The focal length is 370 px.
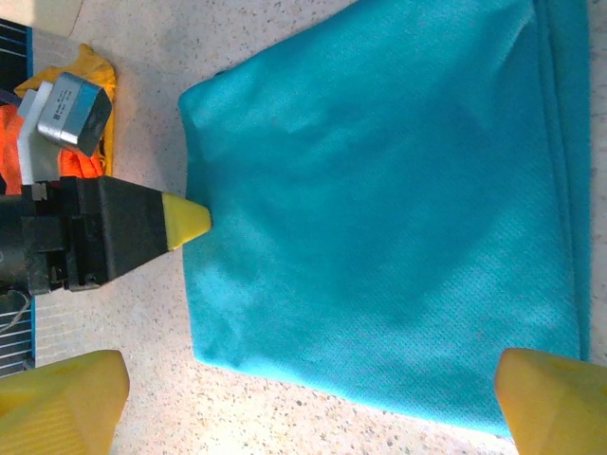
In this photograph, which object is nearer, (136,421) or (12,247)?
(12,247)

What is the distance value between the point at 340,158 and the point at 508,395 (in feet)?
0.42

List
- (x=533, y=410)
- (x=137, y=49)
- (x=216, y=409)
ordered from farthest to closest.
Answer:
(x=137, y=49)
(x=216, y=409)
(x=533, y=410)

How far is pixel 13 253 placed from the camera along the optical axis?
20.5cm

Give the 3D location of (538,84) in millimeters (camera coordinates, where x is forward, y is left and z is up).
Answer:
(143, -91, 57)

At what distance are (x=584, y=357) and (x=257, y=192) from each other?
0.17 meters

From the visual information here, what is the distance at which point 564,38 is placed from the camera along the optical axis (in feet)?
0.45

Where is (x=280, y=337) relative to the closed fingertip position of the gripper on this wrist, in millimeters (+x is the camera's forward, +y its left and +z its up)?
(112, 15, -24)

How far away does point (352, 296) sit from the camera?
0.18m

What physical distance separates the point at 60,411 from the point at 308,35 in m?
0.20

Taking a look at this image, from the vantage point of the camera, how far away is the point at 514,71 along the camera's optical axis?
0.15 meters

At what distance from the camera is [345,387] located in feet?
0.60

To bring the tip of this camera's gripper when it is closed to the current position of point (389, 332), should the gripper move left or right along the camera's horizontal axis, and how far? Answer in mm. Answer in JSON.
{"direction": "right", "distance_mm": 37}

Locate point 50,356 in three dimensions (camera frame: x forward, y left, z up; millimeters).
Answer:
(553, 383, -189)

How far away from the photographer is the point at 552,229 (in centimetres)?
14.1

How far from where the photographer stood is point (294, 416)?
0.24 m

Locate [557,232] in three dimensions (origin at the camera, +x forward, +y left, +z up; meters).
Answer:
(0.141, -0.096, -0.001)

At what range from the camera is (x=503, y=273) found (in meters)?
0.15

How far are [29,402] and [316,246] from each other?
0.14 metres

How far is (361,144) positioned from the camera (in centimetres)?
18.0

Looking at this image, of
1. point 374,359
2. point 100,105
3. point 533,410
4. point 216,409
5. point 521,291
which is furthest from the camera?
point 216,409

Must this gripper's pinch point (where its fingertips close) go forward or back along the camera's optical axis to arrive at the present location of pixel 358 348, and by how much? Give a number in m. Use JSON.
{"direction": "forward", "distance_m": 0.082}

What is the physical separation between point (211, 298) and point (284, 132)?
11.7cm

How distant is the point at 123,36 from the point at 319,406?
0.38m

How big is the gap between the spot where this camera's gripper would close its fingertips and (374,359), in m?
0.09

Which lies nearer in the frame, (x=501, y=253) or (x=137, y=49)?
(x=501, y=253)

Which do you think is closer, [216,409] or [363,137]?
[363,137]
